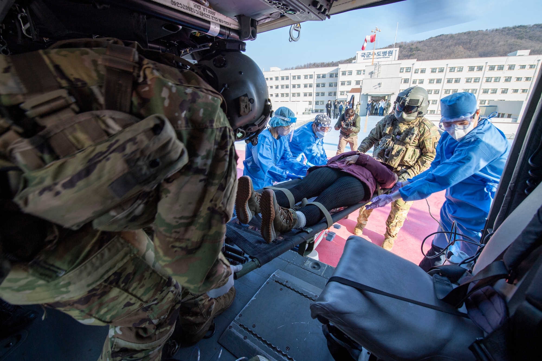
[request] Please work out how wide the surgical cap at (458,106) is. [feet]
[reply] 0.6 feet
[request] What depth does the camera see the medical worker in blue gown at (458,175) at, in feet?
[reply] 5.1 feet
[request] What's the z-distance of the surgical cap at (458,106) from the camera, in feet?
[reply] 5.3 feet
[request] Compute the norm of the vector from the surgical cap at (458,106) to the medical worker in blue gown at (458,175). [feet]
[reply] 1.5 feet
